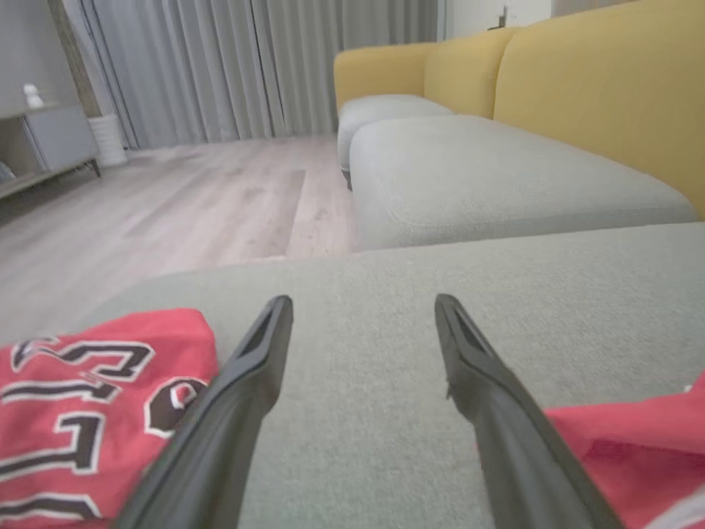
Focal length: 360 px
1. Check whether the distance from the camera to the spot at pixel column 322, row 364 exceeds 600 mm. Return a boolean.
False
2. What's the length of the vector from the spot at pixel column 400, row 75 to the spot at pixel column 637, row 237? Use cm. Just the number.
262.1
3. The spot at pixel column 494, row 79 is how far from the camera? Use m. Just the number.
1.498
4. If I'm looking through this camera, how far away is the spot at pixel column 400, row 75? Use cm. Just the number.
264.0
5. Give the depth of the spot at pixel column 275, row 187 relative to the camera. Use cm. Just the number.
203.0
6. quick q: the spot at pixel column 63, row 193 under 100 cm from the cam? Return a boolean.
False
